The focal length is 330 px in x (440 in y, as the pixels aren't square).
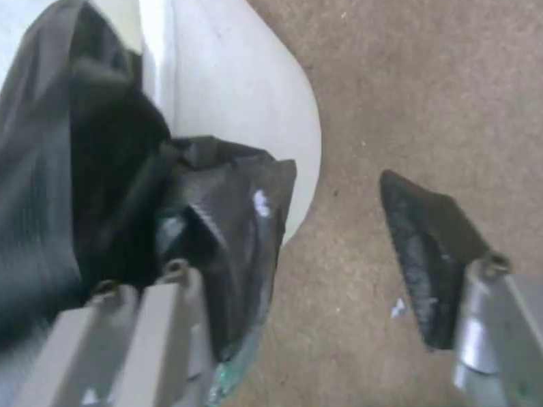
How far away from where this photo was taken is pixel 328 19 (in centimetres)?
36.9

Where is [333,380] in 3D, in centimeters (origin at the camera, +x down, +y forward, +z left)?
(15.3, 38.2, -7.2)

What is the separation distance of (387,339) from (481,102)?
0.673ft

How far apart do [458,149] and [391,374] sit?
0.627 ft

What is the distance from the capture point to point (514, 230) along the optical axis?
300mm

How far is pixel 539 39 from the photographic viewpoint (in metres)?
0.286

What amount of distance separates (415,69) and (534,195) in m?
0.142

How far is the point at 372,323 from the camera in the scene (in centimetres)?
36.2

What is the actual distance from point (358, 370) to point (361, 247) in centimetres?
10.4

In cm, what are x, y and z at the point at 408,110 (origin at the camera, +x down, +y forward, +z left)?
(-7.3, 33.6, -14.3)

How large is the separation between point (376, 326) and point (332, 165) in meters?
0.142

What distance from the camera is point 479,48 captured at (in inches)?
12.05

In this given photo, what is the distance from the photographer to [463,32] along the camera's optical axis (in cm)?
31.2

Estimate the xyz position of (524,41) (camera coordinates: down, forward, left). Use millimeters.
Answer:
(-113, 291, -236)

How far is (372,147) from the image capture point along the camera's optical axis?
0.353 m

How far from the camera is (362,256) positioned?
363 mm

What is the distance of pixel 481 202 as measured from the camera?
0.310 m

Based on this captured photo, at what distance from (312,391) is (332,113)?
9.64 inches
